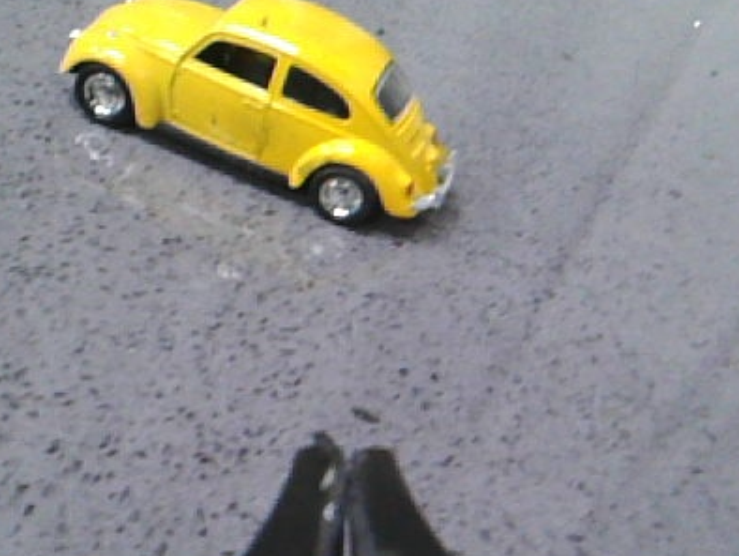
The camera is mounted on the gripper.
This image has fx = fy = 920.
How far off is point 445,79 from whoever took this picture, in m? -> About 0.347 m.
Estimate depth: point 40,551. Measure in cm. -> Close to 14.9 cm.
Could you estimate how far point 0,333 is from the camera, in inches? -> Looks like 7.2 in.
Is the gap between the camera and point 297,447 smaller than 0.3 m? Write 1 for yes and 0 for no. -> 1
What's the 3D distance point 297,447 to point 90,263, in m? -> Just about 0.065 m.
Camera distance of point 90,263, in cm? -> Approximately 20.6 cm.
